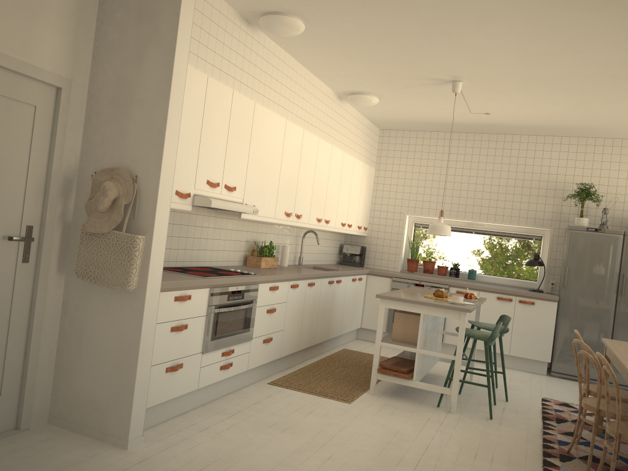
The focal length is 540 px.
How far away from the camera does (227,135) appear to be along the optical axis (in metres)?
4.11

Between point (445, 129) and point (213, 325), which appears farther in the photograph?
point (445, 129)

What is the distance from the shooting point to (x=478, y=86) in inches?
205

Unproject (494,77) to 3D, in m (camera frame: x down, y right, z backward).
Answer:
(-1.38, 1.62, -4.88)

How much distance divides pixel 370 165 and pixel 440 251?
5.03 feet

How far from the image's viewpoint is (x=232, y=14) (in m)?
4.01

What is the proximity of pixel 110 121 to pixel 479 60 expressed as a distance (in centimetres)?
297

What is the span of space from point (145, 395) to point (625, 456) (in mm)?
2690

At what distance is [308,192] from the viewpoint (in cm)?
563

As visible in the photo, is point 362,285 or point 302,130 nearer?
point 302,130

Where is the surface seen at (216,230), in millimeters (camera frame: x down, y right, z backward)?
(-5, -849, -4721)

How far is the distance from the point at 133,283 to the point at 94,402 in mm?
754

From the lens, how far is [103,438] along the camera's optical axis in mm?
3084

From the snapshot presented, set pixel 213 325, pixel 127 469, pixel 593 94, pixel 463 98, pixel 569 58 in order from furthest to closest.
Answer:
pixel 463 98
pixel 593 94
pixel 569 58
pixel 213 325
pixel 127 469

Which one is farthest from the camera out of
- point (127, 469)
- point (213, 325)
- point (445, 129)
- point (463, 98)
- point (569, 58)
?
point (445, 129)

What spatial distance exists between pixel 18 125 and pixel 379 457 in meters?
2.82

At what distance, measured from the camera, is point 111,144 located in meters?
3.18

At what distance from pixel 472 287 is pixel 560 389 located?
1.48 meters

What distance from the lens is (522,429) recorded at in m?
4.22

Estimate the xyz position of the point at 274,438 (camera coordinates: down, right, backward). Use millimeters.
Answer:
(1310, -250, -3436)

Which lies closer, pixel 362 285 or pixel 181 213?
pixel 181 213

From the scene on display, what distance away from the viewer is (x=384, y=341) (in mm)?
4660

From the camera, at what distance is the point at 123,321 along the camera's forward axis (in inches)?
121
